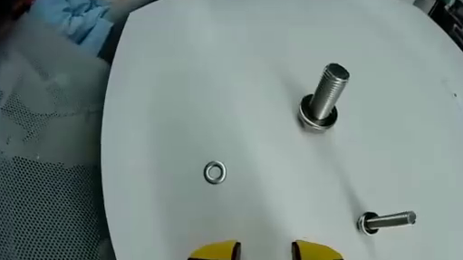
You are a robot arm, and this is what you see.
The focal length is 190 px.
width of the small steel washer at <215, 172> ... 0.020 metres
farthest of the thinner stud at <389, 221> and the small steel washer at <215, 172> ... the small steel washer
